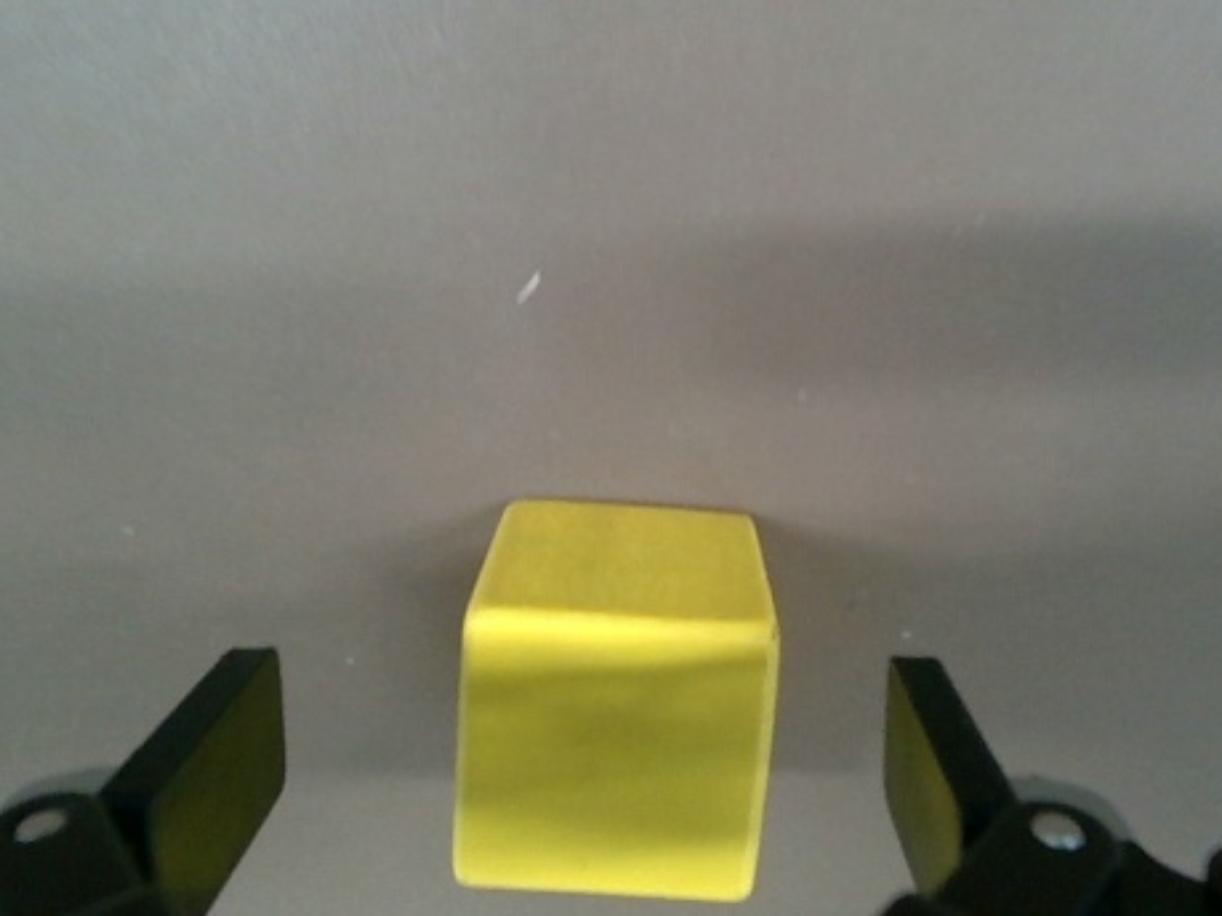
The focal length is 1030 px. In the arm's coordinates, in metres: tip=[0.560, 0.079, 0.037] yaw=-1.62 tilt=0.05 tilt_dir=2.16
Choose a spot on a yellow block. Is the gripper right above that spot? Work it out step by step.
Yellow block: at (621, 629)
Where the gripper would land: (593, 682)
Error right in the image ≈ 0.005 m
Error up in the image ≈ 0.008 m
Image right, in the arm's axes = (cos(yaw), sin(yaw)) = (cos(-1.62), sin(-1.62)) = (-0.049, -0.999)
Image up, in the arm's axes = (-sin(yaw), cos(yaw)) = (0.999, -0.049)
Move = error right × image right + error up × image up = 0.005 × (-0.049, -0.999) + 0.008 × (0.999, -0.049) = (0.008, -0.005) m
New position = tip + move = (0.560, 0.079) + (0.008, -0.005) = (0.568, 0.074) m
Length of the move = √(0.008² + (-0.005)²) = 0.009 m
Lined up (within 0.02 m)? 0.009 < 0.02, so yes
